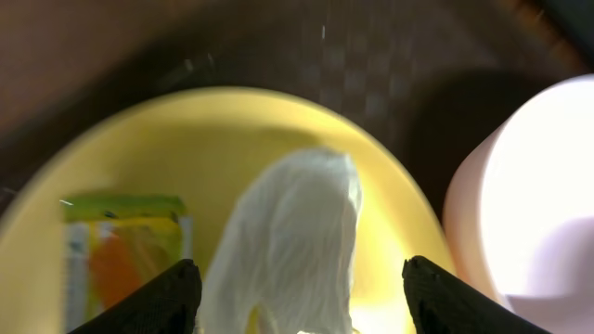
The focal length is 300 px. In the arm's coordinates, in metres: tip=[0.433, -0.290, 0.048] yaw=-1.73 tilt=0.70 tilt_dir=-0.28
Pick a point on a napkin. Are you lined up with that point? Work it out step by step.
Napkin: at (297, 223)
Spot straight below the gripper: (292, 269)
Error right in the image: about 0.002 m
Error up in the image: about 0.018 m
Image right, in the arm's axes = (cos(yaw), sin(yaw)) = (cos(-1.73), sin(-1.73)) = (-0.159, -0.987)
Image up, in the arm's axes = (-sin(yaw), cos(yaw)) = (0.987, -0.159)
Move = error right * image right + error up * image up = 0.002 * (-0.159, -0.987) + 0.018 * (0.987, -0.159) = (0.017, -0.005) m
Goal = tip + move = (0.433, -0.290) + (0.017, -0.005) = (0.450, -0.295) m
Distance to move = sqrt(0.017^2 + (-0.005)^2) = 0.018 m
Lined up (within 0.02 m)? 0.018 < 0.02, so yes
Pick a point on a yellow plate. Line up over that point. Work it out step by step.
Yellow plate: at (187, 131)
Spot straight below the gripper: (292, 269)
Error right in the image: about -0.048 m
Error up in the image: about 0.059 m
Image right, in the arm's axes = (cos(yaw), sin(yaw)) = (cos(-1.73), sin(-1.73)) = (-0.159, -0.987)
Image up, in the arm's axes = (-sin(yaw), cos(yaw)) = (0.987, -0.159)
Move = error right * image right + error up * image up = -0.048 * (-0.159, -0.987) + 0.059 * (0.987, -0.159) = (0.066, 0.038) m
Goal = tip + move = (0.433, -0.290) + (0.066, 0.038) = (0.499, -0.252) m
Distance to move = sqrt(0.066^2 + 0.038^2) = 0.076 m
Lined up before moving (within 0.02 m)? 0.076 >= 0.02, so no
